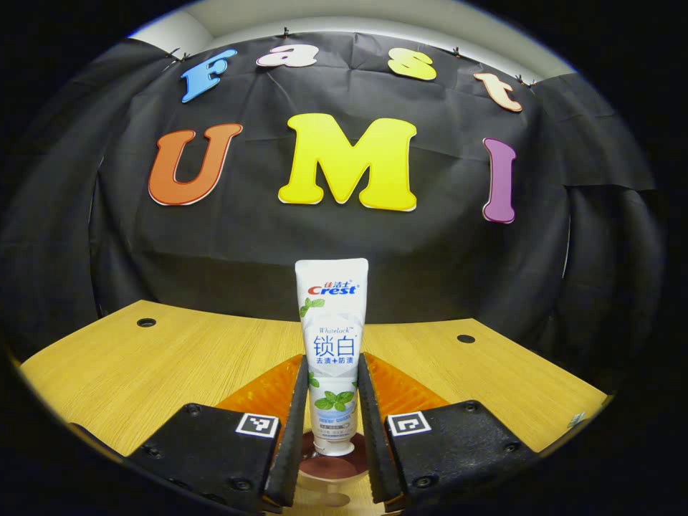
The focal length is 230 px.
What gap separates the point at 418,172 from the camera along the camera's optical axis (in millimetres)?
562

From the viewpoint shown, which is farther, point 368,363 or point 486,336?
point 486,336

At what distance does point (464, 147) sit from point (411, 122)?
0.180 metres

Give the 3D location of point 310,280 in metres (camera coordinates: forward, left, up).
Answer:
(0.122, 0.018, -0.014)

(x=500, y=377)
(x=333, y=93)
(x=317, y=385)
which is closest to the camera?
(x=317, y=385)

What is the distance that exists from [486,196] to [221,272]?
30.47 inches

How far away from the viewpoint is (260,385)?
0.094 m

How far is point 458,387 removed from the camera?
0.982 feet

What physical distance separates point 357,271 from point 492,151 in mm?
730

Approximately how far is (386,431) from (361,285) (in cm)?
8.4

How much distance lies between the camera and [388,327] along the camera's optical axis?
1.843ft

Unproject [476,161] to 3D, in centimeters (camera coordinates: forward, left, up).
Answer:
(54.5, -40.0, 32.8)

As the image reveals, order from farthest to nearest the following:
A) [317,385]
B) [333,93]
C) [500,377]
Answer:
[333,93]
[500,377]
[317,385]

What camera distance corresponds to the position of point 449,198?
0.567m

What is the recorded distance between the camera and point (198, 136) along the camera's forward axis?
1.563 feet

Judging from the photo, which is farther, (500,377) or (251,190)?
(251,190)

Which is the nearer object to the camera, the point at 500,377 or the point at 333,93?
the point at 500,377

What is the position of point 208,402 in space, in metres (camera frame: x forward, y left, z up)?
(0.213, 0.185, -0.226)

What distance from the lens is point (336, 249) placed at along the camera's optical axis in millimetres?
563

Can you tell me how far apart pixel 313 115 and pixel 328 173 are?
205 mm

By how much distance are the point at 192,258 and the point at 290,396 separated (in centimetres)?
57.4

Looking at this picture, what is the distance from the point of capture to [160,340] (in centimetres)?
32.5

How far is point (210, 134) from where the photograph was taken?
47.9 cm
